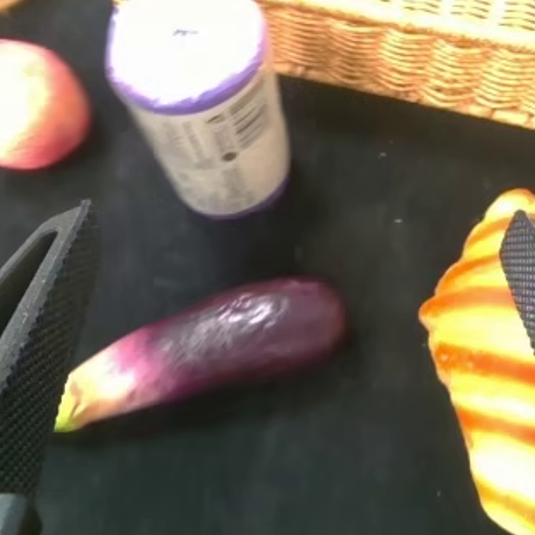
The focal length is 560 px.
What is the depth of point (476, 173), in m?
0.30
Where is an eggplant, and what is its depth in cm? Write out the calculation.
Position in the image: (204, 347)
Endpoints: (183, 311), (205, 390)
Size in pixels = √((205 − 183)² + (390 − 311)²) = 82 px
Actual size ≈ 3.8 cm
Depth = focal length × actual size ÷ size in pixels = 560 × 3.8 ÷ 82 = 26.0 cm
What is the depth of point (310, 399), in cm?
27.2
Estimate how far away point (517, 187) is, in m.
0.29
